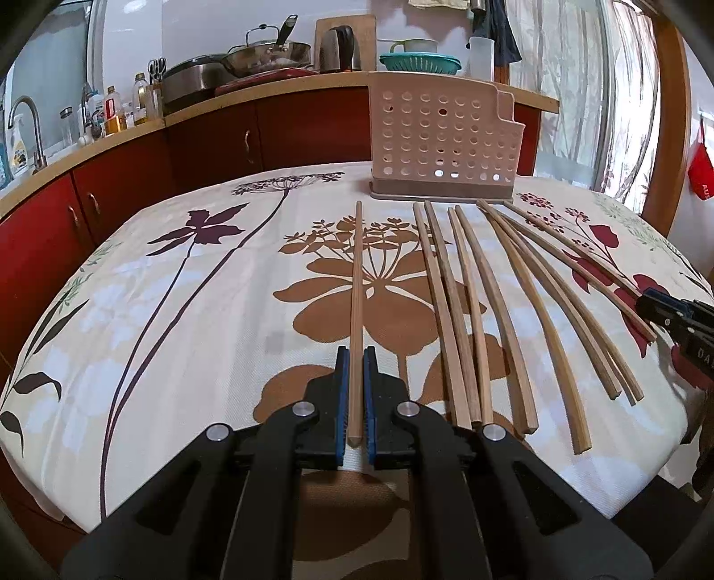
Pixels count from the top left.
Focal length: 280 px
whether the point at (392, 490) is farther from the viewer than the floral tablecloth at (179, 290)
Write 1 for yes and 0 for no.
0
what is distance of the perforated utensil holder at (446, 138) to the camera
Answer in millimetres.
about 251 millimetres
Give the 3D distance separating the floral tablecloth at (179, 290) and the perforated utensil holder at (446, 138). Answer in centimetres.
about 29.2 centimetres
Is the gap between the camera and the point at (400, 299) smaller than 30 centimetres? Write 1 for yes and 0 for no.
1
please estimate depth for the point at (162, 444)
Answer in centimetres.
about 9.1 centimetres
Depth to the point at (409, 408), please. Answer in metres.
about 0.075 metres
